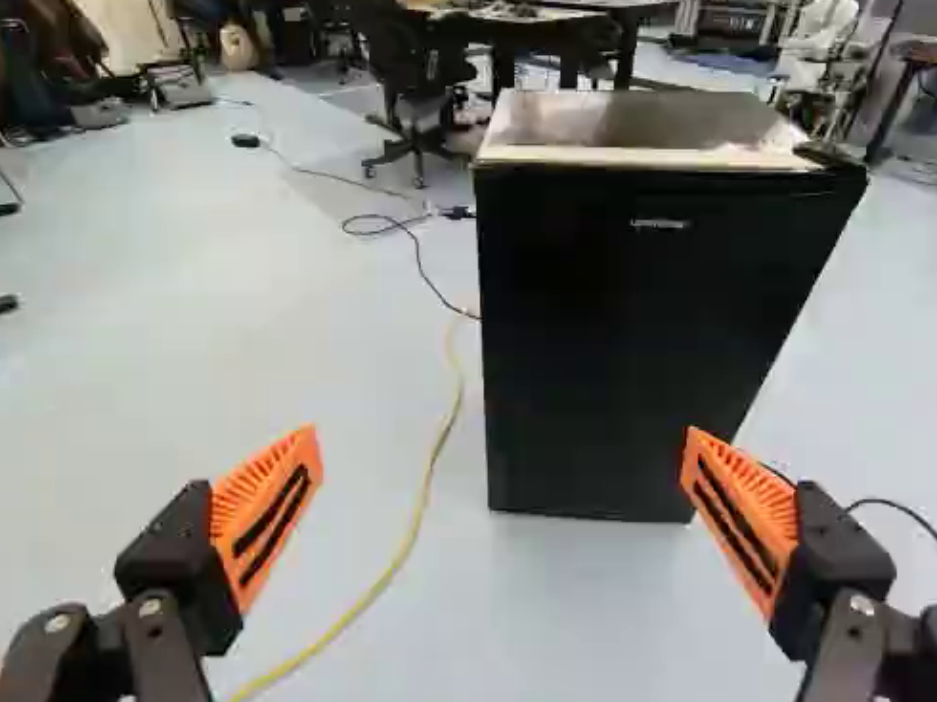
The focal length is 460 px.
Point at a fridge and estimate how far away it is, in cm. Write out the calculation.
Position in the image: (635, 343)
Endpoints: (481, 292), (800, 309)
Apparent span = √((800 − 481)² + (309 − 292)²) = 319 px
Real span ≈ 44.8 cm
Depth = focal length × real span / apparent span = 460 × 44.8 / 319 = 64.6 cm
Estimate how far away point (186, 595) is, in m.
0.11
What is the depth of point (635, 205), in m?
0.56
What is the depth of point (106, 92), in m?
3.70
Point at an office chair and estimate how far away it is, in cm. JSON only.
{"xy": [410, 25], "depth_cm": 196.6}
